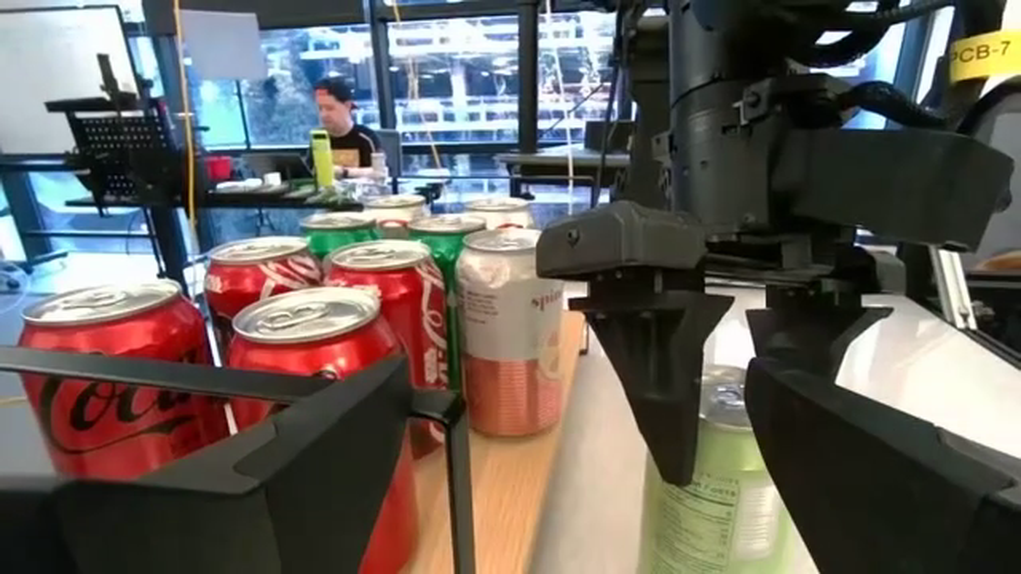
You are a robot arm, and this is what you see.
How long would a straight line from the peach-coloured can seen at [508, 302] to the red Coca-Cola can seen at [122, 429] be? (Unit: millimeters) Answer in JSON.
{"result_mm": 187}
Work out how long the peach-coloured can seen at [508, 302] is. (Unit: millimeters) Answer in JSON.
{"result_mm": 130}
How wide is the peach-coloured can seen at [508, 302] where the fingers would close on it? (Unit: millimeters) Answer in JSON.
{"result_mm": 59}
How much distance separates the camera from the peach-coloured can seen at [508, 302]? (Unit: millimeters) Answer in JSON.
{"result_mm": 300}
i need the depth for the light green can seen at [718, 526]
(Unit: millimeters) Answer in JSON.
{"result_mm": 212}
